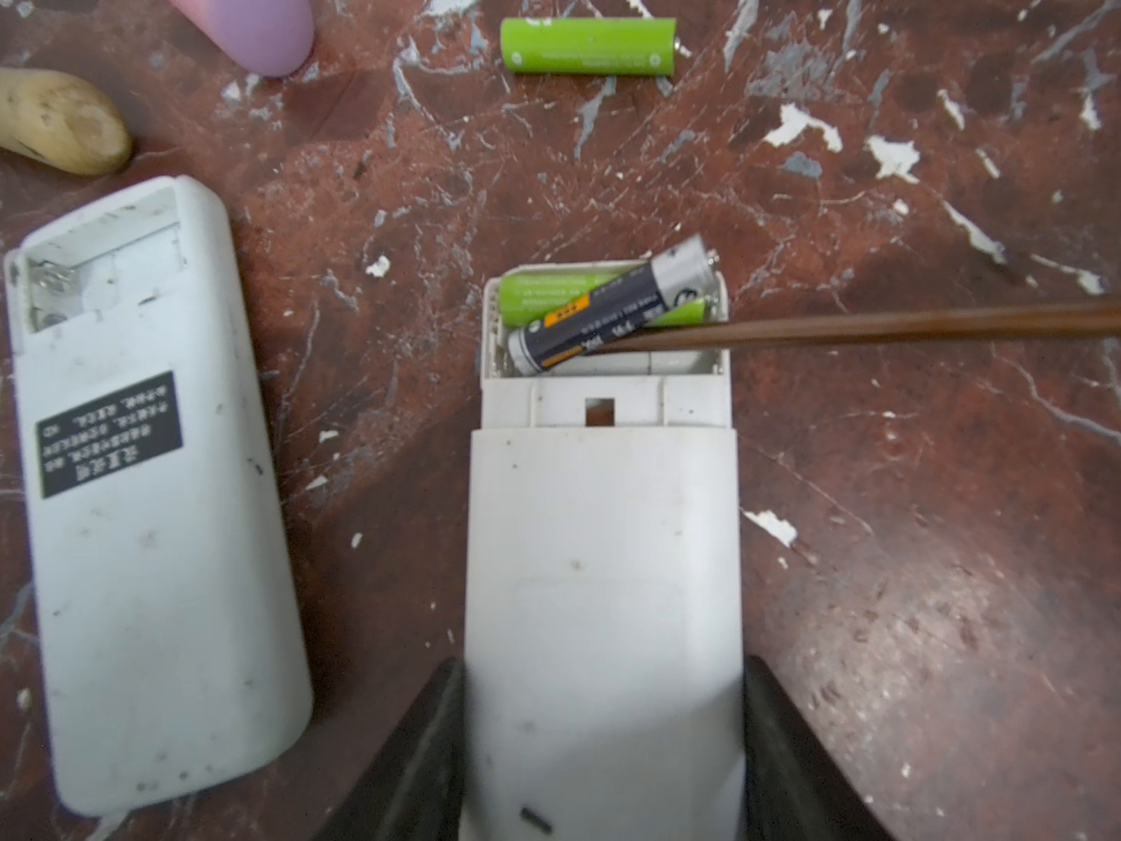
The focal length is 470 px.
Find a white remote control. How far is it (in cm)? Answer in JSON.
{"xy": [601, 554], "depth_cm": 8.7}
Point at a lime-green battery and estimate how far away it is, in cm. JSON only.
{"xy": [546, 291], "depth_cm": 9.9}
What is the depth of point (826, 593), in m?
0.098
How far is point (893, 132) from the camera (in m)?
0.109
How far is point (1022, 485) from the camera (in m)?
0.096
